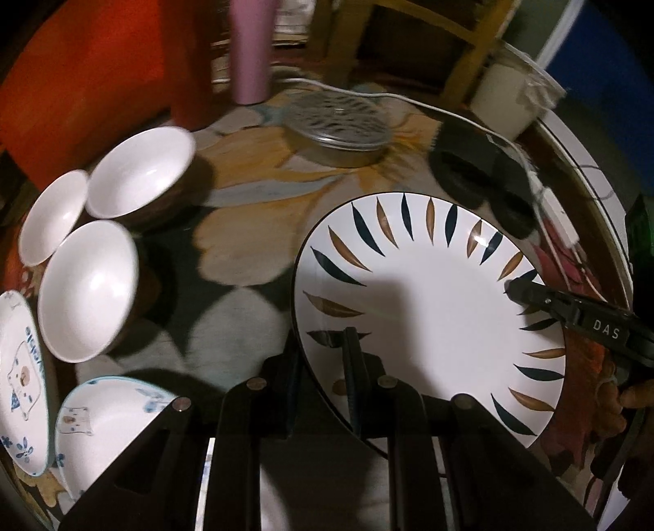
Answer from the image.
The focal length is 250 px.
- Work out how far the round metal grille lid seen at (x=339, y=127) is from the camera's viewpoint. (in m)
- Close to 0.244 metres.
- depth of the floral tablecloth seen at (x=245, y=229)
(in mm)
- The camera is 211 millimetres from the floral tablecloth seen at (x=245, y=229).
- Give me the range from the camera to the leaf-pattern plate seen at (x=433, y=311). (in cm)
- I'd estimate 16.8 centimetres.
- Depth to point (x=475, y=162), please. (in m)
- Close to 0.271 metres.
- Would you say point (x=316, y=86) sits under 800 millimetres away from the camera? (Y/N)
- Y
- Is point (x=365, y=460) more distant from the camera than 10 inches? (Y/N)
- N
